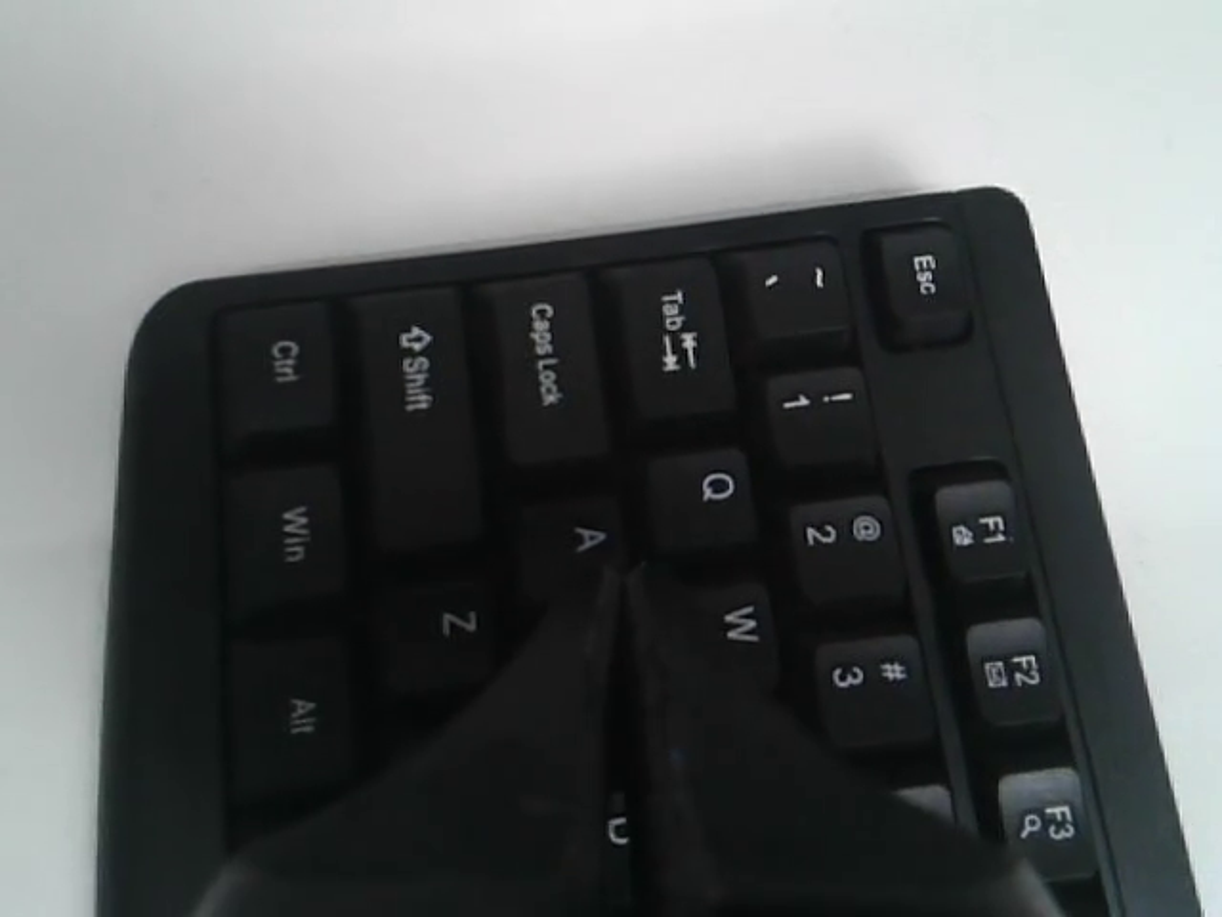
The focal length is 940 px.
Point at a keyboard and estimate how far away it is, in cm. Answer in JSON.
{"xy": [442, 402], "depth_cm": 13.4}
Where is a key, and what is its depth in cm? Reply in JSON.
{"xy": [587, 541], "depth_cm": 13.0}
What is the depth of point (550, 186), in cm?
16.2
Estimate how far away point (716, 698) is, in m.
0.083
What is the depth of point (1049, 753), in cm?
12.5
